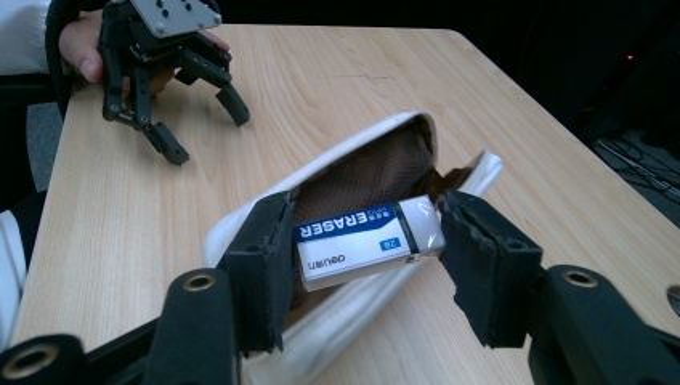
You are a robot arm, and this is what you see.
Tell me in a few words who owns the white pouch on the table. Can't tell from the photo
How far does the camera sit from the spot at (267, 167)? 0.342 m
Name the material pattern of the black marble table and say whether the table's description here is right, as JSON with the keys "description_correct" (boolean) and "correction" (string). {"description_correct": false, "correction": "The table isn't black marble; it has a light wood-grain surface."}
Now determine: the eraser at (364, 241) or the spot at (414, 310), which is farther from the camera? The spot at (414, 310)
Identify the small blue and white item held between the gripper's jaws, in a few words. A Deli eraser
